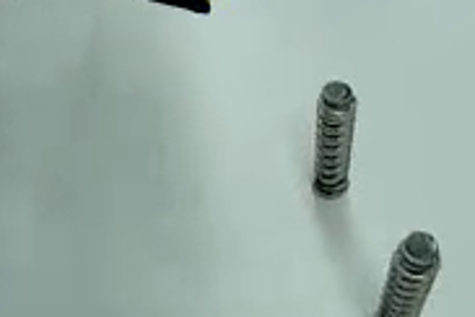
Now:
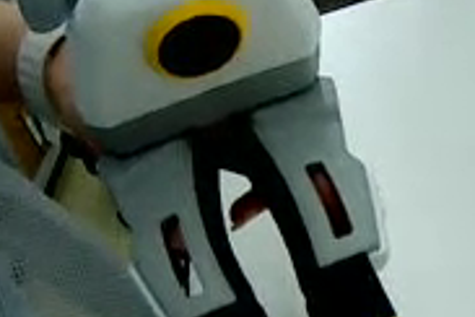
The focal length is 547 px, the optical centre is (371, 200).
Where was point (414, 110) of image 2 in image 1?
out of view
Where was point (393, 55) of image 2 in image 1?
out of view
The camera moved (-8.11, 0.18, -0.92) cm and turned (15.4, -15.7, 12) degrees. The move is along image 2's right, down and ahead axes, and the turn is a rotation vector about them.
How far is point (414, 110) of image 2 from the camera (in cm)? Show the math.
Match in image 1: out of view, so can't triangulate
Depth by eye ≈ 47.2 cm
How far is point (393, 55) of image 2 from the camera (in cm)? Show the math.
Match in image 1: out of view, so can't triangulate
Depth by eye ≈ 58.2 cm
